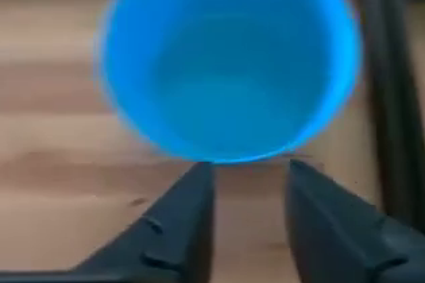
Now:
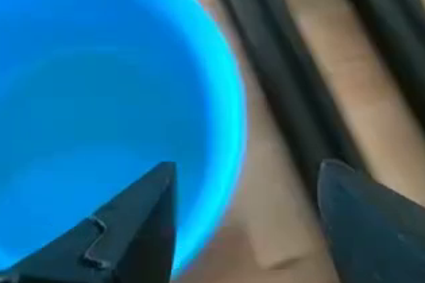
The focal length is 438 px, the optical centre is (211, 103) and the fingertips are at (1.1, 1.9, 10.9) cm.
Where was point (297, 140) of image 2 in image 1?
[383, 122]
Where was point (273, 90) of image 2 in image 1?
[379, 86]
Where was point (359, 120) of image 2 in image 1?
out of view
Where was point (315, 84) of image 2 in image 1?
[408, 89]
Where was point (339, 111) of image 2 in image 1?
[421, 114]
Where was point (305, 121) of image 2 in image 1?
[392, 111]
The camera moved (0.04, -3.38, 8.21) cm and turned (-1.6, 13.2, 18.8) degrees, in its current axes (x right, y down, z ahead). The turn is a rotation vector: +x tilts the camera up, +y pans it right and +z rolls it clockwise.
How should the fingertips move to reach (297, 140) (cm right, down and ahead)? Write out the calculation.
In image 1: (383, 122)
Lens distortion: small
Without the rotation = (383, 122) rotated by (1.6, -13.2, -18.8) degrees = (271, 72)
Shift in y = 72 - 140 = -68 px
Pixels from centre = 72 - 103 = -31 px
Depth = (focal length · move down - pixels from centre · move ahead) / shift = (438 · (-3.38) - (-31) · 8.21) / (-68) = (-1480.44 - (-254.51)) / (-68) = -1225.93 / (-68) = 18.0 cm
Right of the camera = (x - centre x) · depth / focal length = (297 - 211) · 18.0 / 438 = 3.5 cm
Down from the camera = (y - centre y) · depth / focal length = (140 - 103) · 18.0 / 438 = 1.5 cm
From the fingertips = (right, down, depth) - fingertips = (3.5, 1.5, 18.0) - (1.1, 1.9, 10.9) = (2.4, -0.4, 7.1) cm
Between the fingers? no
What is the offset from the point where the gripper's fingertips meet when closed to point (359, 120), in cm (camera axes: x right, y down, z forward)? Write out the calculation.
In image 1: out of view, so can't triangulate
Depth by eye ≈ 19.1 cm
Right of the camera = (x - centre x) · depth / focal length = (359 - 211) · 19.1 / 438 = 6.5 cm
Down from the camera = (y - centre y) · depth / focal length = (120 - 103) · 19.1 / 438 = 0.7 cm
From the fingertips = (right, down, depth) - fingertips = (6.5, 0.7, 19.1) - (1.1, 1.9, 10.9) = (5.4, -1.2, 8.2) cm
Between the fingers? no
